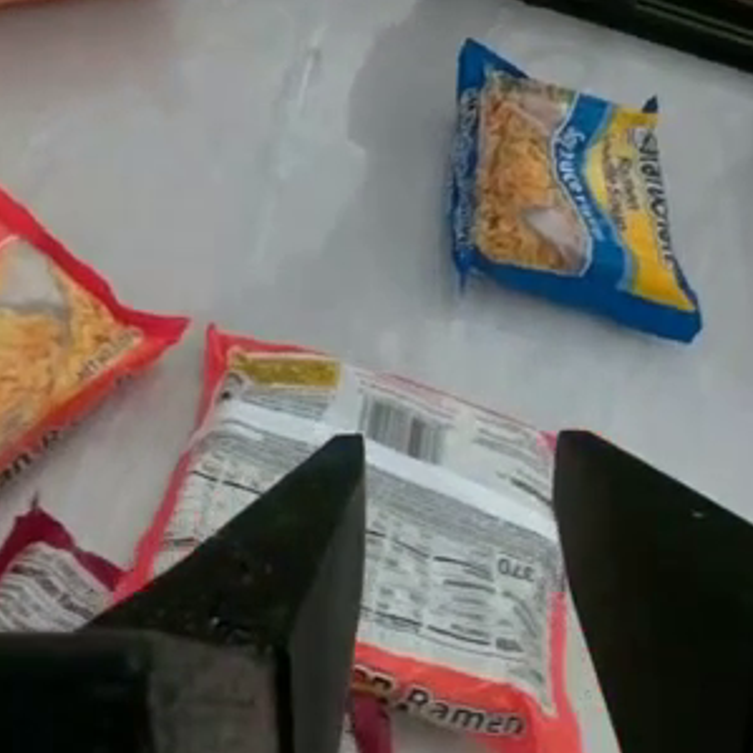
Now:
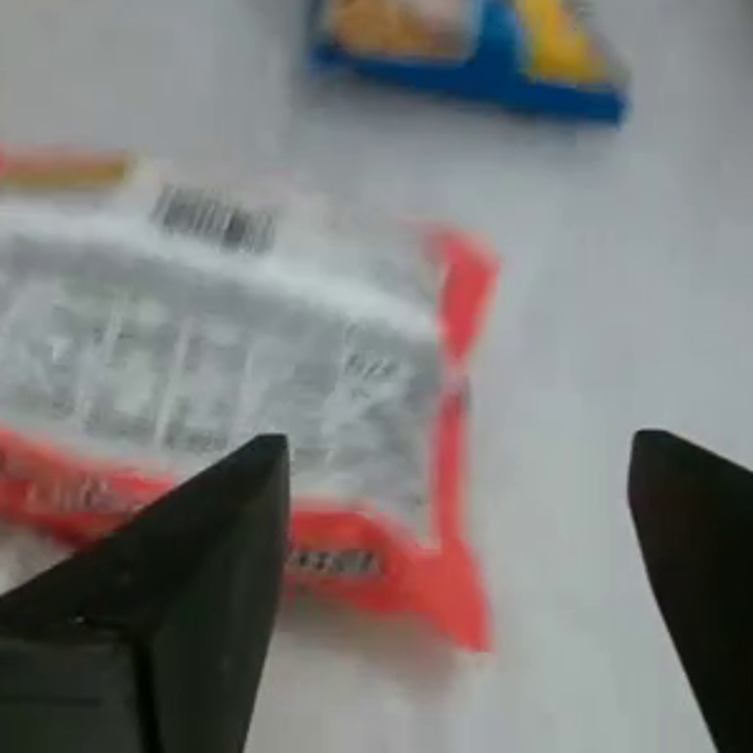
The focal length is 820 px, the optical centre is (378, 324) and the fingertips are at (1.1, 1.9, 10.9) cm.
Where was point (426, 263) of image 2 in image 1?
[550, 470]
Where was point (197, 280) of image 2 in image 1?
[392, 481]
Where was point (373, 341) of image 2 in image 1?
[516, 544]
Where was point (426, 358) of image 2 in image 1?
[551, 559]
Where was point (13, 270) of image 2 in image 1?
[264, 463]
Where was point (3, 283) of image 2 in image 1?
[258, 474]
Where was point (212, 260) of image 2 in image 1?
[402, 462]
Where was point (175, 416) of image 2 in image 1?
[383, 601]
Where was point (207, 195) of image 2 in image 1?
[395, 401]
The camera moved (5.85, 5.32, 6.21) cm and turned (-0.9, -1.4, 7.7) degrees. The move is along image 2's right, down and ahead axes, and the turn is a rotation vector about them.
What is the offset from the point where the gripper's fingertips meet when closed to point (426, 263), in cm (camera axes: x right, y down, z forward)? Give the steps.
Match in image 1: (550, 470)
Lens distortion: small
Corrected for the turn = (550, 470) rotated by (0.9, 1.4, -7.7) degrees = (588, 432)
Parallax in y = 432 - 263 = 169 px
Pixels from centre = 432 - 324 = 108 px
Depth = (focal length * move down - pixels from centre * move ahead) / parallax = (820 * 5.32 - 108 * 6.21) / 169 = (4362.4 - 670.68) / 169 = 3691.72 / 169 = 21.8 cm
Right of the camera = (x - centre x) * depth / focal length = (426 - 378) * 21.8 / 820 = 1.3 cm
Down from the camera = (y - centre y) * depth / focal length = (263 - 324) * 21.8 / 820 = -1.6 cm
Offset = (right, down, depth) - fingertips = (1.3, -1.6, 21.8) - (1.1, 1.9, 10.9) = (0.2, -3.5, 10.9) cm
If I closed now, would that point be between the fingertips? no
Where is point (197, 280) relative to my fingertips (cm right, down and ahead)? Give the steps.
Match in image 1: (392, 481)
Lens distortion: small
Corrected for the turn = (392, 481) rotated by (0.9, 1.4, -7.7) degrees = (432, 463)
Parallax in x = 432 - 197 = 235 px
Pixels from centre = 432 - 378 = 54 px
Depth = (focal length * move right - pixels from centre * move ahead) / parallax = (820 * 5.85 - 54 * 6.21) / 235 = (4797 - 335.34) / 235 = 4461.66 / 235 = 19.0 cm
Right of the camera = (x - centre x) * depth / focal length = (197 - 378) * 19.0 / 820 = -4.2 cm
Down from the camera = (y - centre y) * depth / focal length = (280 - 324) * 19.0 / 820 = -1.0 cm
Offset = (right, down, depth) - fingertips = (-4.2, -1.0, 19.0) - (1.1, 1.9, 10.9) = (-5.3, -2.9, 8.1) cm
If I closed now, would that point be between the fingertips? no
